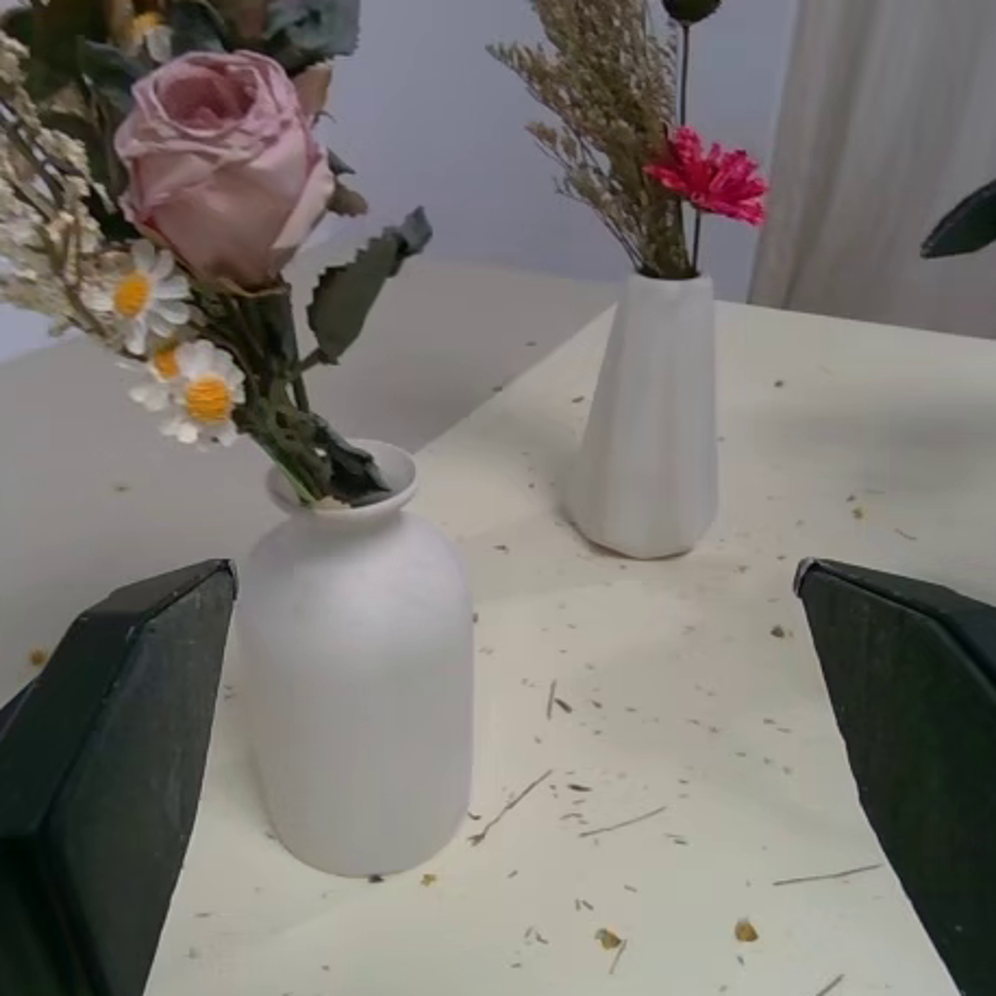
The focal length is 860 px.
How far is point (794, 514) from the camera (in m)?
0.48
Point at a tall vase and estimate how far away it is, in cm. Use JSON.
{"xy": [357, 653], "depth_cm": 23.8}
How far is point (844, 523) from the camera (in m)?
0.47
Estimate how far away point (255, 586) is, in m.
0.25
